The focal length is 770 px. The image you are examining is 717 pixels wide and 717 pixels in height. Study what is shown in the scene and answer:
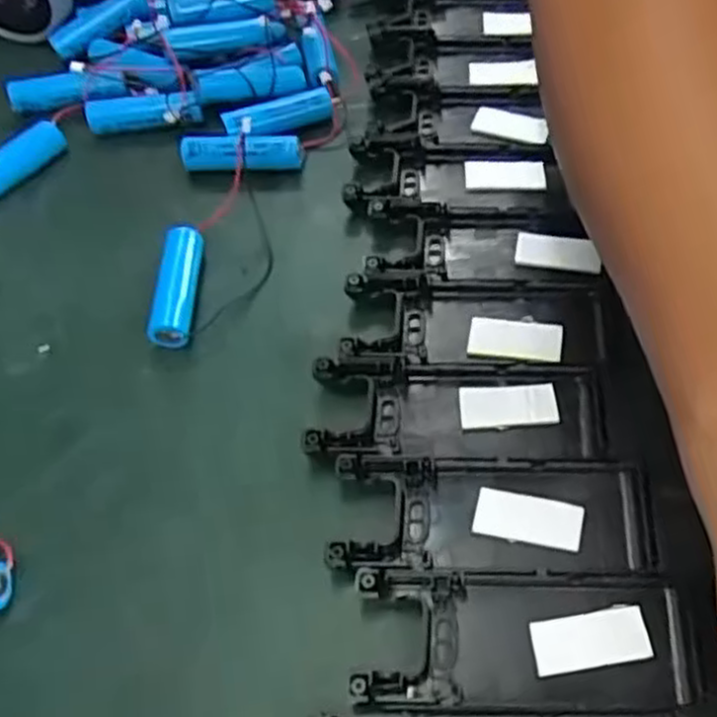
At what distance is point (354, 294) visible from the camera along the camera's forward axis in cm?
29.8

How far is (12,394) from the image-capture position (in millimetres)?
299

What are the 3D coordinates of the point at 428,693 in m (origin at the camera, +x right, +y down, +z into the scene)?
(0.021, 0.098, 0.219)

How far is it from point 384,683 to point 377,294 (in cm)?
14.1

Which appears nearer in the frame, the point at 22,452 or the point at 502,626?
the point at 502,626

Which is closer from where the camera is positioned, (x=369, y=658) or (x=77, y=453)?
(x=369, y=658)

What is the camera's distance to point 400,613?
0.758 feet

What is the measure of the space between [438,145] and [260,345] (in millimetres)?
122

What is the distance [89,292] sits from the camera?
1.069ft

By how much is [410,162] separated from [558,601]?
7.94 inches

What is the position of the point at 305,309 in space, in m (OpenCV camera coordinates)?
(-0.018, -0.018, 0.308)

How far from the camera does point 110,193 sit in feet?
1.18

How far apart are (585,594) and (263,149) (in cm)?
22.7

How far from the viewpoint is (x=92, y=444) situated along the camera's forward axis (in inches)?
11.24

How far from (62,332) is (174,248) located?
5.2 centimetres

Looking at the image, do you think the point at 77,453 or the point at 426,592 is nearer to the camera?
the point at 426,592

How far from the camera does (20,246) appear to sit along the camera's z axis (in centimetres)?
34.2

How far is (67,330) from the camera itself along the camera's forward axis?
314 mm

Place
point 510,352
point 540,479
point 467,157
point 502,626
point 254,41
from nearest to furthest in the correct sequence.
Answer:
point 502,626, point 540,479, point 510,352, point 467,157, point 254,41

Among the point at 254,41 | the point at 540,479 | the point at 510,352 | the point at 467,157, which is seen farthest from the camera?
the point at 254,41

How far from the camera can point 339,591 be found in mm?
237

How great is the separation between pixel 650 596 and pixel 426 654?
71 millimetres

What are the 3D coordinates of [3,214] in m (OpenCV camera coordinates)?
(-0.143, -0.058, 0.351)
